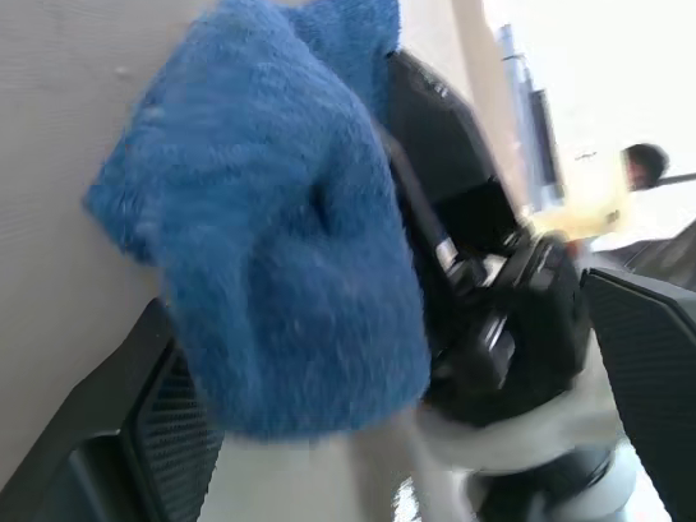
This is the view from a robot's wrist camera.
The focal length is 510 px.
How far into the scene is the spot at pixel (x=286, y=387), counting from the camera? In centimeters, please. 6.8 cm
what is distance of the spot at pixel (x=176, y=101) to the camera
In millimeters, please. 78 mm
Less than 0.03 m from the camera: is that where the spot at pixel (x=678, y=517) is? no
